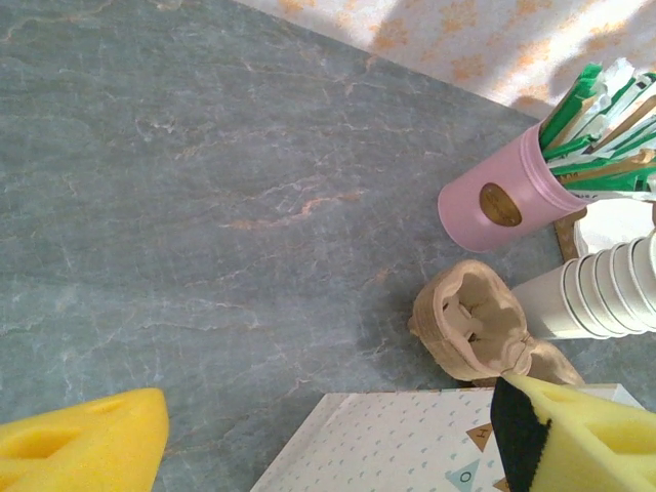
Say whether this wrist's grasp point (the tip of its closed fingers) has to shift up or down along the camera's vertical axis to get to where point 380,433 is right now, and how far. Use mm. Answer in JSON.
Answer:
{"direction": "down", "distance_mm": 79}

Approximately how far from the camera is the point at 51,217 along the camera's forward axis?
0.337m

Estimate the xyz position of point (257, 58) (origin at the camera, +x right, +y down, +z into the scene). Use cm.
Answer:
(-8.0, -23.2, 49.4)

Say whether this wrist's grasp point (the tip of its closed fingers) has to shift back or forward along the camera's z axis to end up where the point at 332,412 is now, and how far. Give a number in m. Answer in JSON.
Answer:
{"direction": "forward", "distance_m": 0.239}

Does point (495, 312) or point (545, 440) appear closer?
point (545, 440)

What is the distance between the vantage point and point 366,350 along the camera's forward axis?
0.419 metres

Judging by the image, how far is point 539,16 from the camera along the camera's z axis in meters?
0.542

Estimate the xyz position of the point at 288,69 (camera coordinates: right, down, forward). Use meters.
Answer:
(-0.044, -0.226, 0.510)

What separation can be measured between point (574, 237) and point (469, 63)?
1.006ft

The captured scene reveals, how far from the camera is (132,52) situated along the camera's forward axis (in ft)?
1.392

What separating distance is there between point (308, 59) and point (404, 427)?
0.466m

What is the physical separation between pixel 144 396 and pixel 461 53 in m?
0.649

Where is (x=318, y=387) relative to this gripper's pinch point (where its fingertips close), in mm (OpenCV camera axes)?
(-6, 99, 290)

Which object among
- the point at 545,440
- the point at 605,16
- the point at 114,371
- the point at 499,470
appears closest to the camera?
the point at 545,440

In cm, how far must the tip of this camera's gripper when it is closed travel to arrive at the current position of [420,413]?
16.2

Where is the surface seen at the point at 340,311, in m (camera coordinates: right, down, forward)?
(0.019, 0.067, 0.421)

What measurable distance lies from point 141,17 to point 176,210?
0.236 m

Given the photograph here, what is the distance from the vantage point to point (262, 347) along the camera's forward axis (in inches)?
14.73

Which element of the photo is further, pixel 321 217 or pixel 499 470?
pixel 321 217

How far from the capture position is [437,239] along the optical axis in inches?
20.29

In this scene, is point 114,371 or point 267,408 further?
point 267,408

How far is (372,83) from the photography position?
1.862 ft

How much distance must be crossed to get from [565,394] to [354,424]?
0.223 metres

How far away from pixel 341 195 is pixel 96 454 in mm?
423

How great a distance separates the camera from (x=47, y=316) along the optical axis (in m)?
0.312

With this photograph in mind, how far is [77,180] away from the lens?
356 mm

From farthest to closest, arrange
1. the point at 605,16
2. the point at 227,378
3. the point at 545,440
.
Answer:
the point at 605,16 > the point at 227,378 > the point at 545,440
